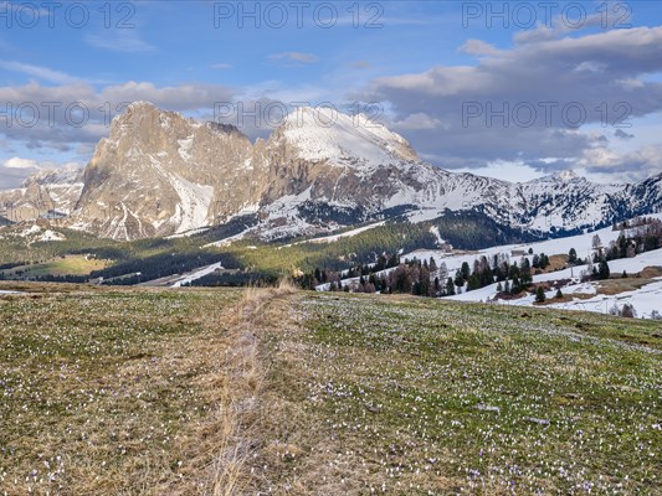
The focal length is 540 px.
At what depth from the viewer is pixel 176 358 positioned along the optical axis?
23.3 metres

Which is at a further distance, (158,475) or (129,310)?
(129,310)

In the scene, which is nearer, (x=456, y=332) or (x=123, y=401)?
(x=123, y=401)

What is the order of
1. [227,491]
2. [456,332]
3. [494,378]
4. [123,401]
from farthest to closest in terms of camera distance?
[456,332] → [494,378] → [123,401] → [227,491]

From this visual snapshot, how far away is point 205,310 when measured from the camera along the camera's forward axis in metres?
39.6

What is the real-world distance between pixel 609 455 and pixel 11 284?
6872 centimetres

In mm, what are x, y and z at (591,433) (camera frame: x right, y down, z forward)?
(8494, 6057, 17475)

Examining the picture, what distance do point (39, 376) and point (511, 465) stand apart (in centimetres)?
1656

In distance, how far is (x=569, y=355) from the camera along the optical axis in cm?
3173

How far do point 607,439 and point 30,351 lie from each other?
22.7 metres

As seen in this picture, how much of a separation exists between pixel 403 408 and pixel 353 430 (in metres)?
3.05

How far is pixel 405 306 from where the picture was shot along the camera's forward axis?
56965 millimetres

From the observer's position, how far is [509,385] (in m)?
23.4

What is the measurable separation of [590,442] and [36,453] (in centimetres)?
1583

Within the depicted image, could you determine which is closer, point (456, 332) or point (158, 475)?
point (158, 475)

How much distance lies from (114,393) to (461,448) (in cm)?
1154

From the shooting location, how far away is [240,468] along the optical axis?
1273cm

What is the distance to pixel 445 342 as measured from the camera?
3247 centimetres

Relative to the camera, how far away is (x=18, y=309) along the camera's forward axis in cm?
3375

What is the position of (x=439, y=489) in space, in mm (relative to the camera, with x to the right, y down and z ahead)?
(2594, 5804, 12905)

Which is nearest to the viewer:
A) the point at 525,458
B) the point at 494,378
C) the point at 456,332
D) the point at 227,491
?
the point at 227,491

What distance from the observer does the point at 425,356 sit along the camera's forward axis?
92.1 ft

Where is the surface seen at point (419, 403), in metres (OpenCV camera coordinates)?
(3.19, 5.64, 19.44)
